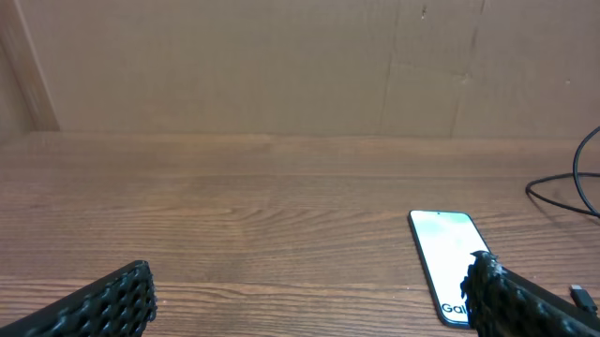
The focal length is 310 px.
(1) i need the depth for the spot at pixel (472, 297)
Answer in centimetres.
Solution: 9.1
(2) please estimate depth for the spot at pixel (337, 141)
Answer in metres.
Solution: 0.589
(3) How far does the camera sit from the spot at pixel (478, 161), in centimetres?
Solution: 52.4
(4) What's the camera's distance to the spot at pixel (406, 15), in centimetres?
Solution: 51.6
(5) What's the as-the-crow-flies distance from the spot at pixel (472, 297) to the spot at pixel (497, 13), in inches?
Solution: 23.3
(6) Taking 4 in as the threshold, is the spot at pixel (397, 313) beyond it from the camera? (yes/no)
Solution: yes
